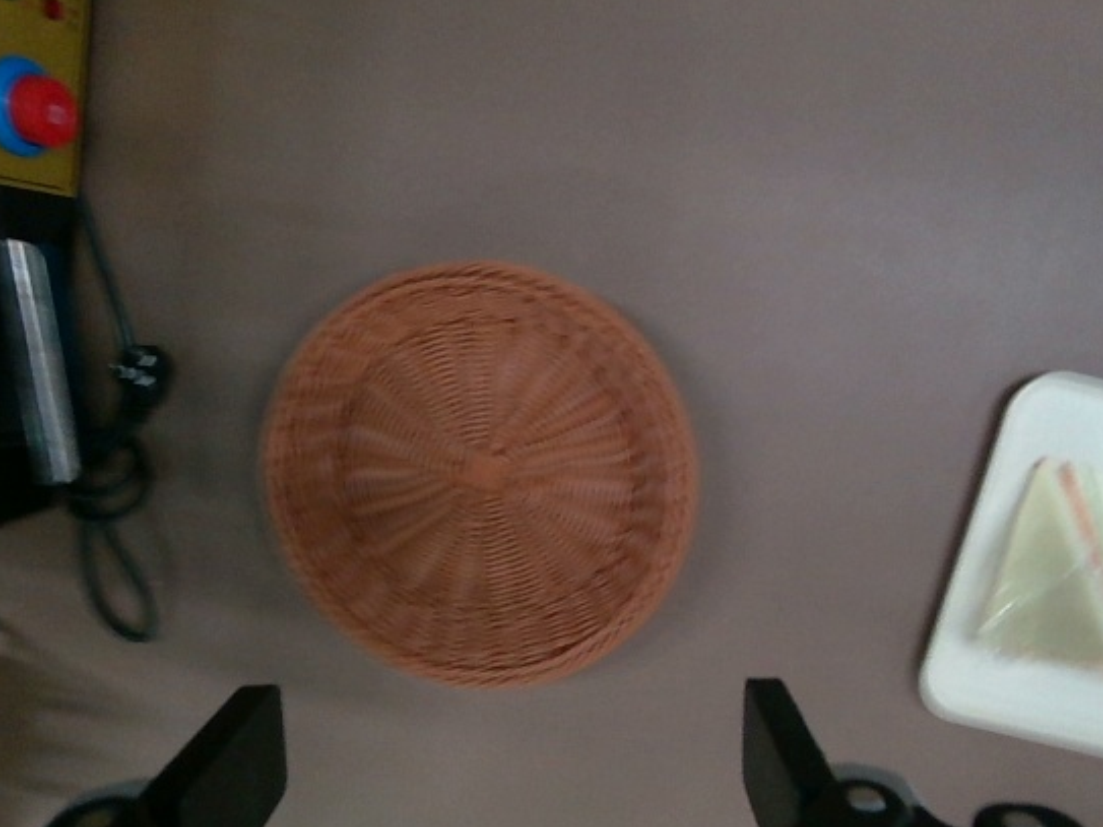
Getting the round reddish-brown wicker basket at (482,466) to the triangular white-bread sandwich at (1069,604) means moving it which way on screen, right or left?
Right.
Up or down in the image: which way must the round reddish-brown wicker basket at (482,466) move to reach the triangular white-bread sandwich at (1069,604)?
Down.
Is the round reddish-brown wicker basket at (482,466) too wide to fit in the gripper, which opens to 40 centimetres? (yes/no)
No.
